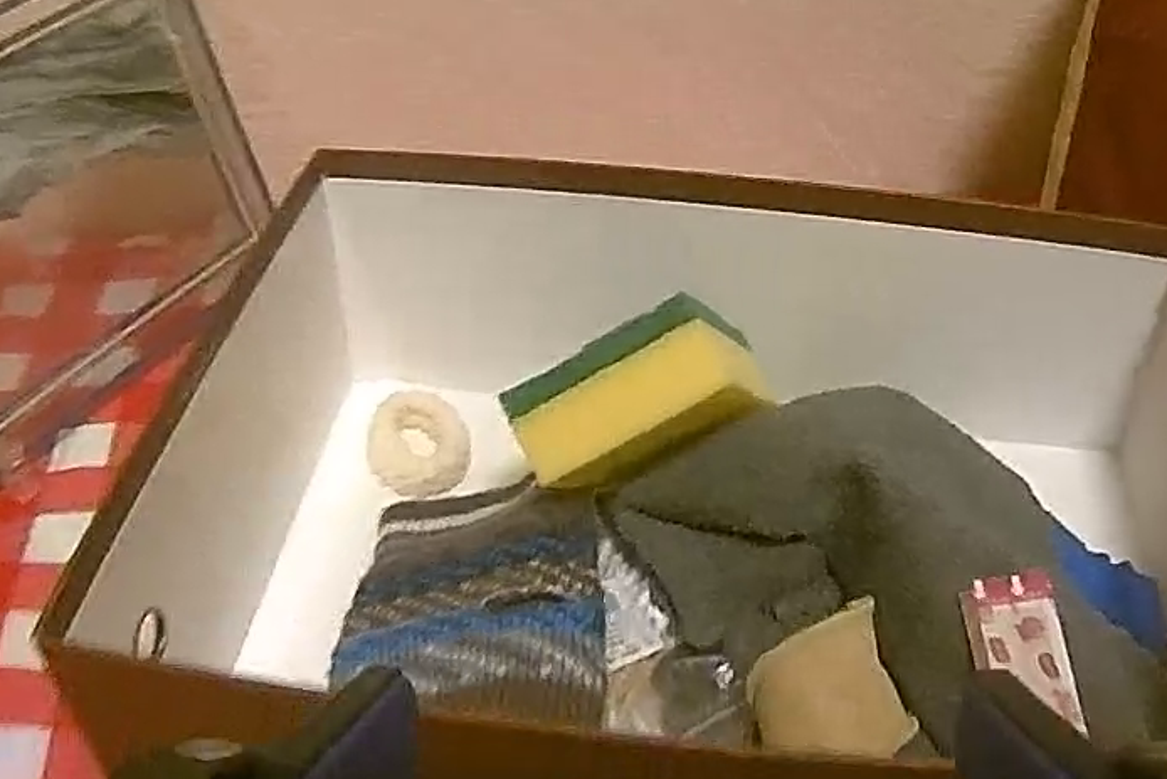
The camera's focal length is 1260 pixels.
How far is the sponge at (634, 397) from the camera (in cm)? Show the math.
Physical size ≈ 4.2 cm
Endpoints: (605, 334), (660, 451)
Size in the image = √((660 - 605)² + (451 - 334)²) = 129 px
Depth = focal length · physical size / size in the image = 1260 · 4.2 / 129 = 41.0 cm
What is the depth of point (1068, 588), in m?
0.442
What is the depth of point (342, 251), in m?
0.493
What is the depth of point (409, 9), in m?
0.579
